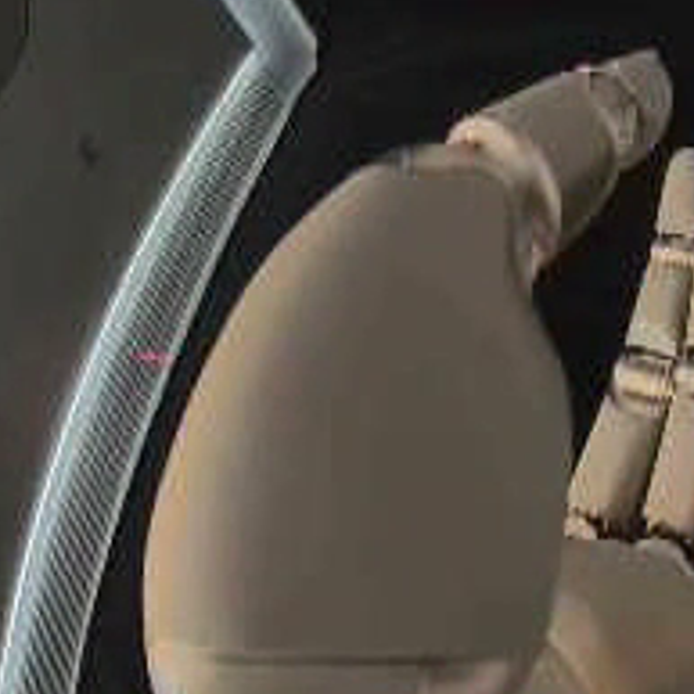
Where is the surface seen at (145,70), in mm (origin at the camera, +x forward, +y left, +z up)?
(1376, 654, 622)

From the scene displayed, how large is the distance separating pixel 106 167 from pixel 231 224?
0.424 metres

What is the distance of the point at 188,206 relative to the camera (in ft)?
4.959

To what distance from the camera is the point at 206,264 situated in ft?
5.130

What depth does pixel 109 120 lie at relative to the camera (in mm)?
1342

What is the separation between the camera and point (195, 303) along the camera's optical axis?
1.560 metres

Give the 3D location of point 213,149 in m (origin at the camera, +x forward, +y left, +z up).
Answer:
(1.526, 0.447, 0.480)

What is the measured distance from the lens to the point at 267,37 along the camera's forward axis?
1574 millimetres

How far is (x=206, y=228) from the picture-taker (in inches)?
61.05

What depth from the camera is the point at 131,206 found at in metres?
1.417

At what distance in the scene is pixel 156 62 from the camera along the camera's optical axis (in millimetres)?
1389

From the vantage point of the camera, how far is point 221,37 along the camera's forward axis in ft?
4.880

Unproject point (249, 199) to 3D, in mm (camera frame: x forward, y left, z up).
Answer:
(1599, 331, 372)
